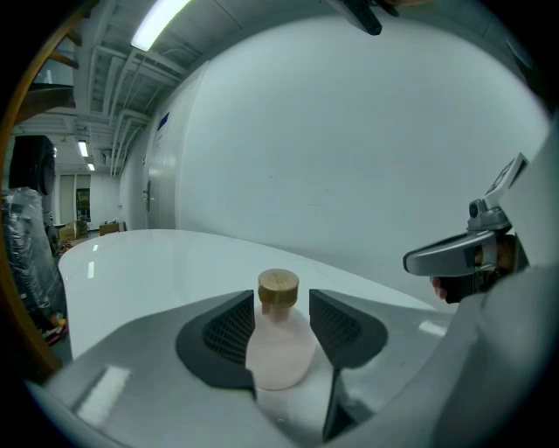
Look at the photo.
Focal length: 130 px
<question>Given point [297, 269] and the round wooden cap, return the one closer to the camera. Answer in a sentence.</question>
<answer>The round wooden cap is in front.</answer>
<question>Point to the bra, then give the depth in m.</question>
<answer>I'd need a view that shows the bra, and this one doesn't.</answer>
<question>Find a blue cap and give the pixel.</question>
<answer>This photo doesn't show any blue cap.</answer>
